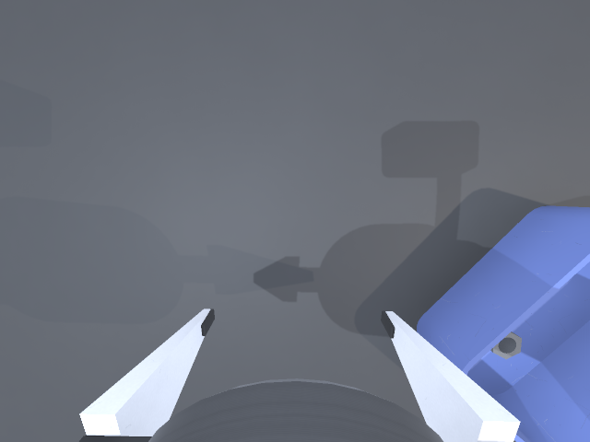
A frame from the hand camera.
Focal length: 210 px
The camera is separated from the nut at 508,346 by 0.160 meters.
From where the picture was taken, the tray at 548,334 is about 0.164 meters away.
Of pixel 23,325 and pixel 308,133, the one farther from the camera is pixel 23,325.
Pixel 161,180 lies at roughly 0.165 meters from the camera.
